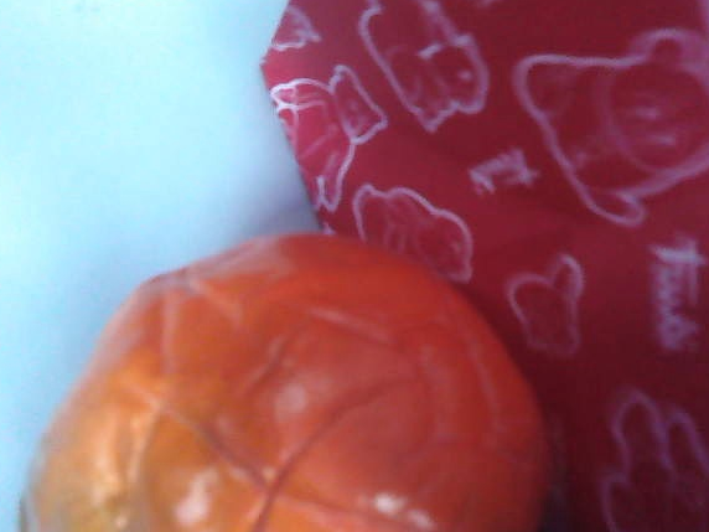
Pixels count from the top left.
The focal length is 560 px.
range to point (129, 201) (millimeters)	134
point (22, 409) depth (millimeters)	124
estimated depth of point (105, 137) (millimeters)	133
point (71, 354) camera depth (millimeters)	128
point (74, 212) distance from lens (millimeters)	130
